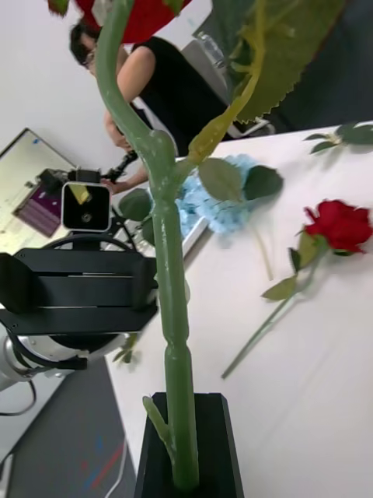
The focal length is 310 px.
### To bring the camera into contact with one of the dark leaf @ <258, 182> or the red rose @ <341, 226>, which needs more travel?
the dark leaf

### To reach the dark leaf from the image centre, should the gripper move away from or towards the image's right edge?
towards

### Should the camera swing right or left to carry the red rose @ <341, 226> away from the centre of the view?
left

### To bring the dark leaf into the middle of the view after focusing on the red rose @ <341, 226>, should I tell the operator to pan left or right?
left

